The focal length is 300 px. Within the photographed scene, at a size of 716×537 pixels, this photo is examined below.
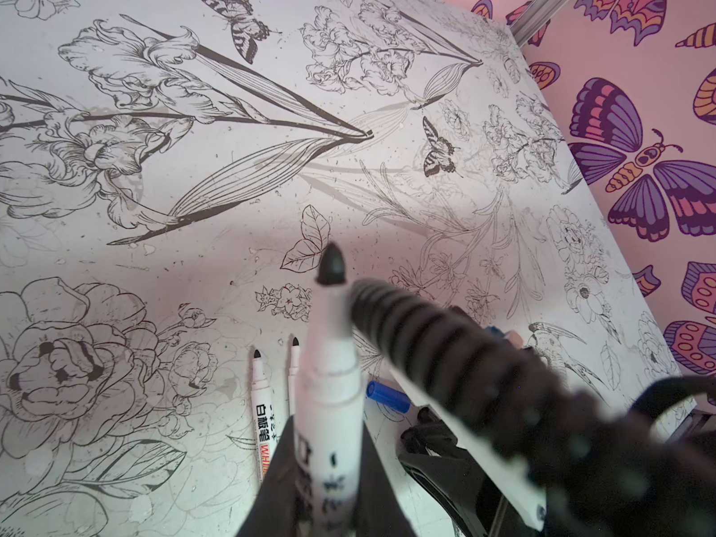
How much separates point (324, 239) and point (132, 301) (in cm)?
15.0

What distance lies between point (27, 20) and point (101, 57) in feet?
0.161

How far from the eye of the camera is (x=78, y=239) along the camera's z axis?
17.2 centimetres

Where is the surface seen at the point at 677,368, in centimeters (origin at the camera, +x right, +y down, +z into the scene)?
(48.0, 14.1, 52.3)

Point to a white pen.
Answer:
(330, 367)

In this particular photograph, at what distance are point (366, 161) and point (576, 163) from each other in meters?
0.527

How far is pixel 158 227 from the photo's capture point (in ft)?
0.655

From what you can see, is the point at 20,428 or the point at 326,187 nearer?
the point at 20,428

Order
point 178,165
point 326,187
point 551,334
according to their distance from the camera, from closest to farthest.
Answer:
point 178,165
point 326,187
point 551,334

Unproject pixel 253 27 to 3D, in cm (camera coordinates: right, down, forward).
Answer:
(-11.0, -23.6, 30.0)

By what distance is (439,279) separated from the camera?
1.070 ft

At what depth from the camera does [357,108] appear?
34.3 cm

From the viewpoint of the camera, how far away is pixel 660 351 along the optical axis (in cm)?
51.8

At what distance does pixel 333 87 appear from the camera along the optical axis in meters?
0.333

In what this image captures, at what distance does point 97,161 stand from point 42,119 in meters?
0.042

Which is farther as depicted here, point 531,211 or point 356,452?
point 531,211

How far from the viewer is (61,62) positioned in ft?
0.642

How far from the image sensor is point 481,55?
545 mm
